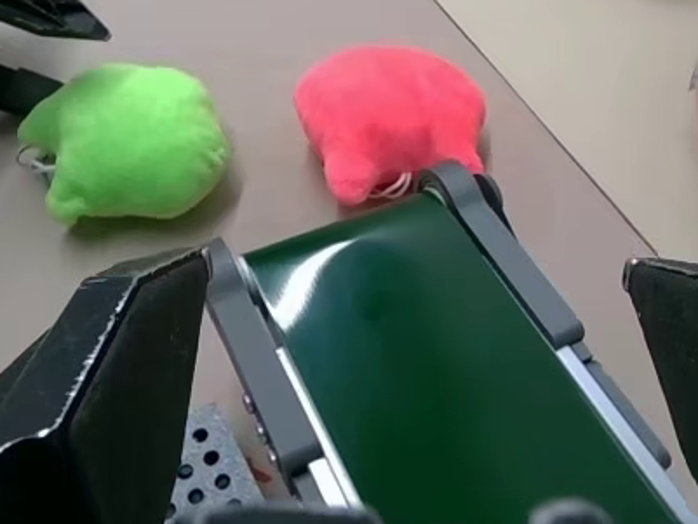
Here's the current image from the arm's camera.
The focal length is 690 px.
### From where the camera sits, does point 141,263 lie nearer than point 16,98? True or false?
True.

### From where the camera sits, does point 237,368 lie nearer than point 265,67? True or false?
True.

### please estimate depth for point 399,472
Depth: 21.2 cm.

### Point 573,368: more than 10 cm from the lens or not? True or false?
True.

